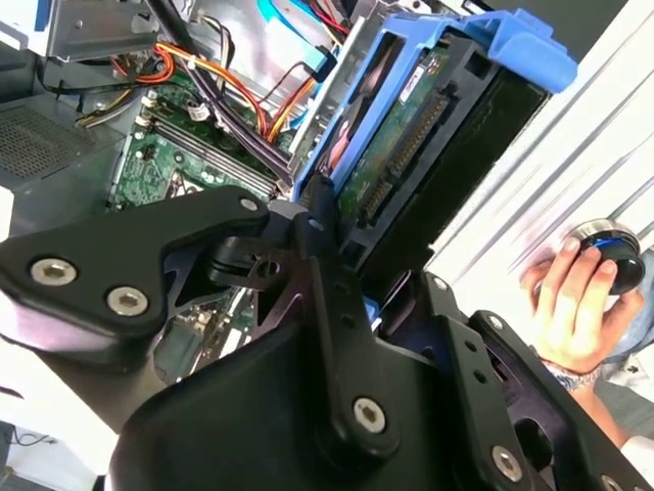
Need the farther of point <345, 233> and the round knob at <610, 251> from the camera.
The round knob at <610, 251> is deeper.
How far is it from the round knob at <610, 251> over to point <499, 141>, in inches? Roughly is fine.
Roughly 14 in in a straight line.
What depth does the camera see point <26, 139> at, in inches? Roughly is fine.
About 13 in.
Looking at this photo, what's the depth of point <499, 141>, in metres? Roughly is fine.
Point <499, 141> sits about 0.11 m away.
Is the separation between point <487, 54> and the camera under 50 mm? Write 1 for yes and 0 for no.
0
